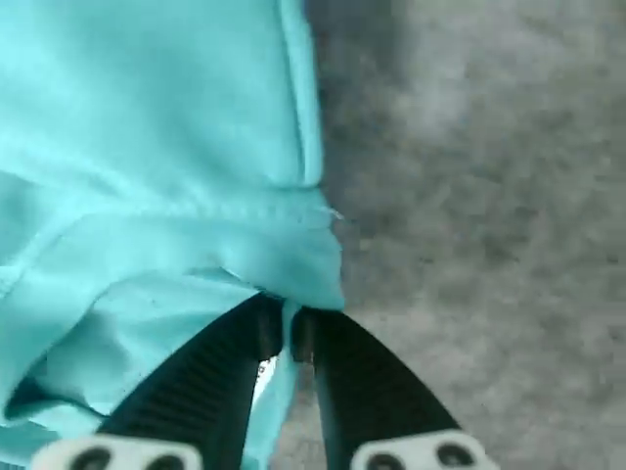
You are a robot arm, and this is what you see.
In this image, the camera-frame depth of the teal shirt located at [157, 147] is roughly 9.5 cm.
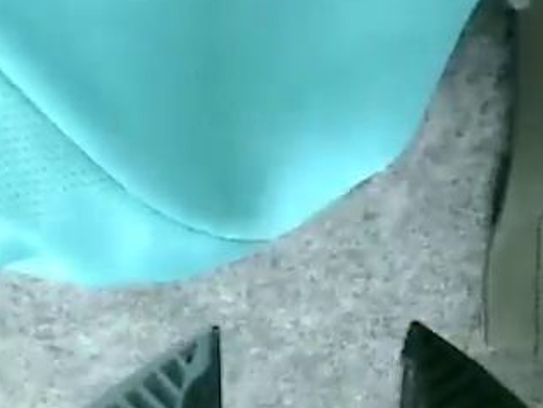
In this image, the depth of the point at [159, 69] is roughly 12.6 cm.
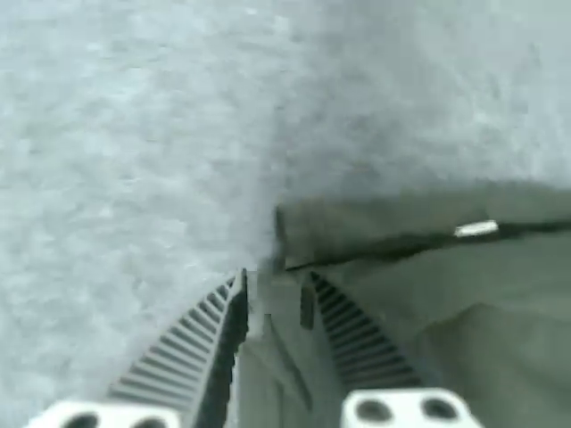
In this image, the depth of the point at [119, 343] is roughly 18.6 cm.
